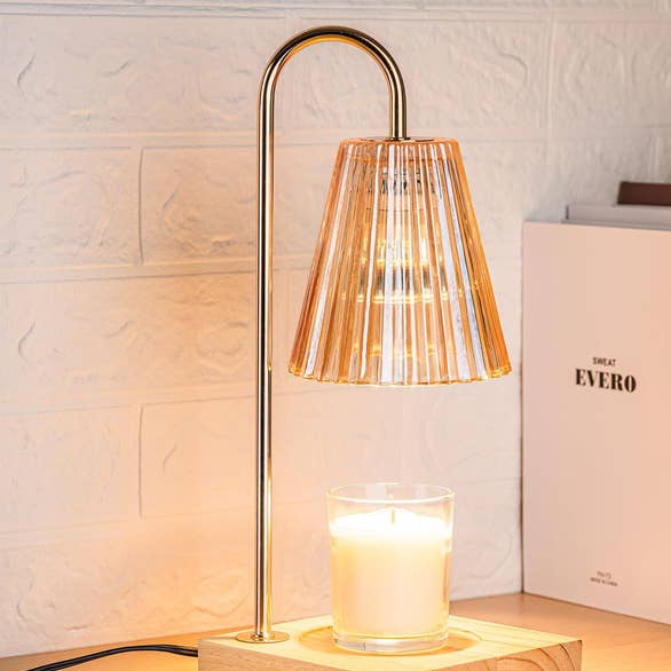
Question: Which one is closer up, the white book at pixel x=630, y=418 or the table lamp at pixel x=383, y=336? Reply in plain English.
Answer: the table lamp

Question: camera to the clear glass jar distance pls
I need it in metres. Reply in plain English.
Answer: That's 1.27 m.

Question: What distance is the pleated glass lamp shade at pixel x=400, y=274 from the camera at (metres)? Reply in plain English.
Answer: Roughly 1.25 m.

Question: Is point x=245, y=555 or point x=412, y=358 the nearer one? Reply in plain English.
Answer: Point x=412, y=358.

